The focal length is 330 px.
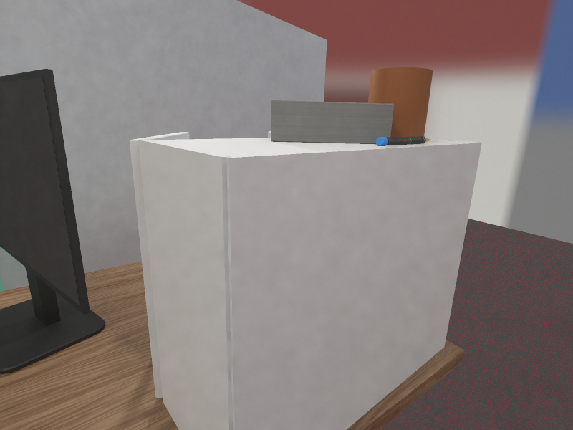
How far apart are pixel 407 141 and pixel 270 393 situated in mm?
325

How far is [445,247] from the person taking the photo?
0.517 m

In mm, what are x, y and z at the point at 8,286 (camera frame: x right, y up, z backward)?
(-1890, -484, -2275)

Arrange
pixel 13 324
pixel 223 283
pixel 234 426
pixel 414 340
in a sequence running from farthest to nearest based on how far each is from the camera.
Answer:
1. pixel 13 324
2. pixel 414 340
3. pixel 234 426
4. pixel 223 283

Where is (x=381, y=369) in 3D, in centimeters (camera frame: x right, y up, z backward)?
(13.4, -21.8, -47.3)

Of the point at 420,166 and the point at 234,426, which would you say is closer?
the point at 234,426

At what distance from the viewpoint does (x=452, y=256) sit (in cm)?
54.3

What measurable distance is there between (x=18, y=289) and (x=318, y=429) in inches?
29.93

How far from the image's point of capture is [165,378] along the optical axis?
454 mm

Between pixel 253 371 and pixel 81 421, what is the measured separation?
312mm

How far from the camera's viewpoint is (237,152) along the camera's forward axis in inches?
11.01

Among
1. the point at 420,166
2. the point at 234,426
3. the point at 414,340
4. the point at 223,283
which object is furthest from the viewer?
the point at 414,340

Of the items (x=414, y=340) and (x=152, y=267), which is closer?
(x=152, y=267)

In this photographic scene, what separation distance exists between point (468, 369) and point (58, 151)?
7.154ft

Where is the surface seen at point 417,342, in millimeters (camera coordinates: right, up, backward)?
(210, -203, -534)

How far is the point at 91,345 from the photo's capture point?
59.7cm

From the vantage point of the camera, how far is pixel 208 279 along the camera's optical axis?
0.291m

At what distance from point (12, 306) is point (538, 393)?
88.51 inches

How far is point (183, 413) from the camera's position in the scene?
1.353 feet

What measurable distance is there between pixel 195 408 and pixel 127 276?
570 millimetres

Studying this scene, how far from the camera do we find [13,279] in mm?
2295

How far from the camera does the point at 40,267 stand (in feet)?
1.759
